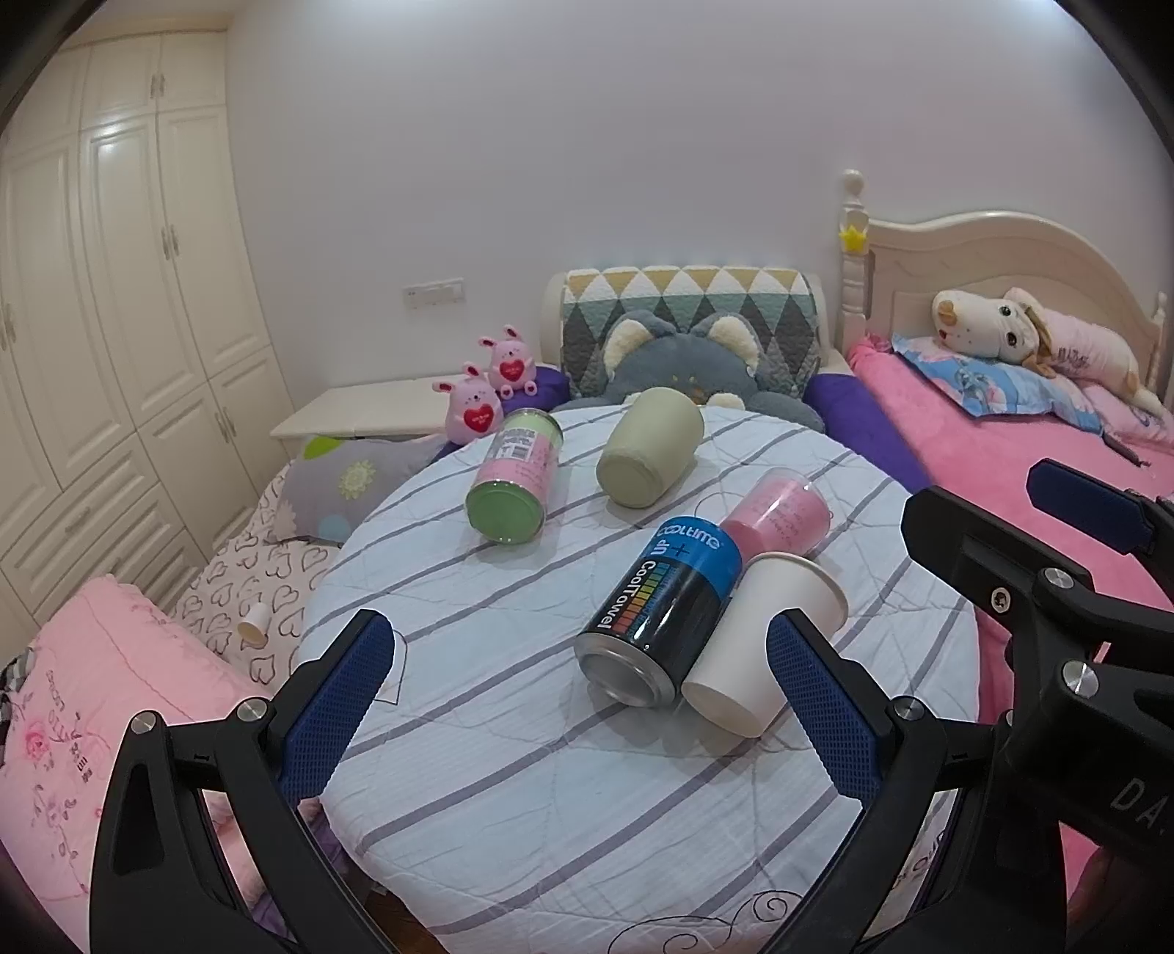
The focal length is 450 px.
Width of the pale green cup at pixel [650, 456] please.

73 mm

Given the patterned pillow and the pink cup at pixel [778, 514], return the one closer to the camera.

the pink cup

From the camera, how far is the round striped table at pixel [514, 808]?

184 mm

